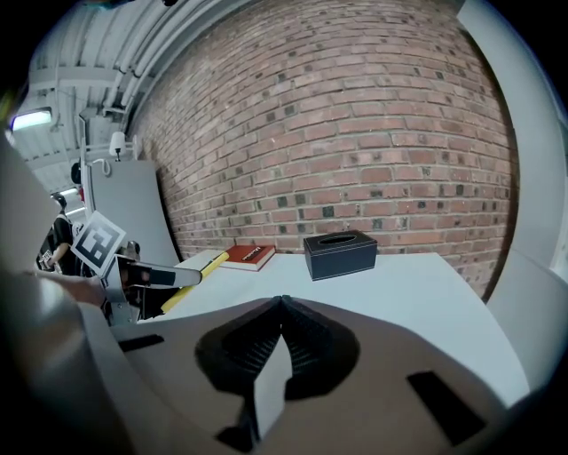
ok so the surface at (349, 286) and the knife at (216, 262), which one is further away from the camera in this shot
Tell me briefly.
The surface at (349, 286) is the farther one.
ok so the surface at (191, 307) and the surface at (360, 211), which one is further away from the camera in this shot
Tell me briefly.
The surface at (360, 211) is the farther one.
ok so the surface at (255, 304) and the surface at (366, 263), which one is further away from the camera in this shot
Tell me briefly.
The surface at (366, 263) is the farther one.
